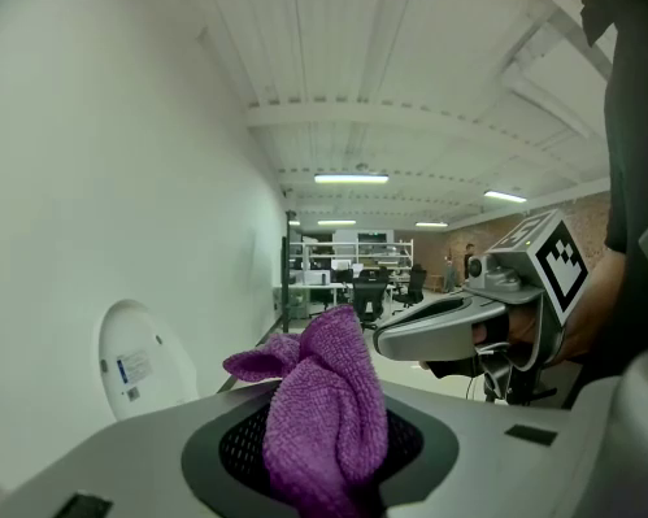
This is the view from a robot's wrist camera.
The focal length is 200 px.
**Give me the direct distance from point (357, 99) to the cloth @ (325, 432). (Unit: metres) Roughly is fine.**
That's roughly 2.6 metres.

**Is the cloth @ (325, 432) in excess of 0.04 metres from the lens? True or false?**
true

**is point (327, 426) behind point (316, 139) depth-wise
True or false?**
false

